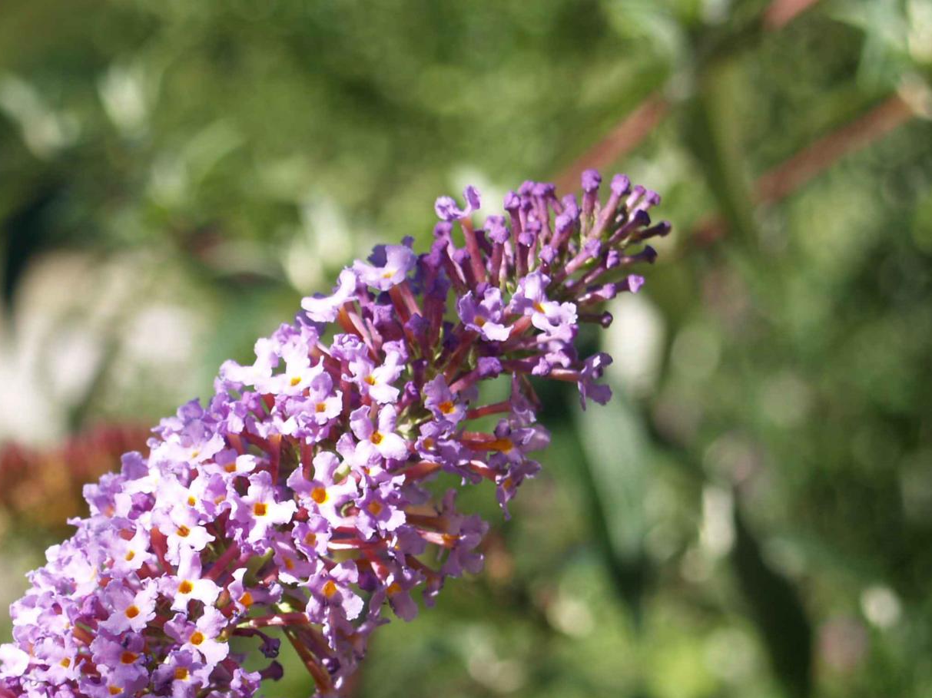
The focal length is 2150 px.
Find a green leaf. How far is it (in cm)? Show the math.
Location: (613, 488)
Endpoints: (601, 407), (638, 617)
Size in pixels = sqrt((638 - 601)**2 + (617 - 407)**2) = 213 px
Physical size ~ 4.4 cm
Distance = focal length * physical size / size in pixels = 2150 * 4.4 / 213 = 44.4 cm
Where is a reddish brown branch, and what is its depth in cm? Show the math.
Location: (817, 160)
Endpoints: (691, 239), (907, 103)
Size in pixels = sqrt((907 - 691)**2 + (239 - 103)**2) = 255 px
Physical size ~ 5.7 cm
Distance = focal length * physical size / size in pixels = 2150 * 5.7 / 255 = 48.1 cm
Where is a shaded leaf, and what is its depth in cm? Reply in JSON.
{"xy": [776, 616], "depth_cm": 47.4}
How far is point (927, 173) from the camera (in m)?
0.615
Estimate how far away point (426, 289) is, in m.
0.295
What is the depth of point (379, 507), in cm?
28.6
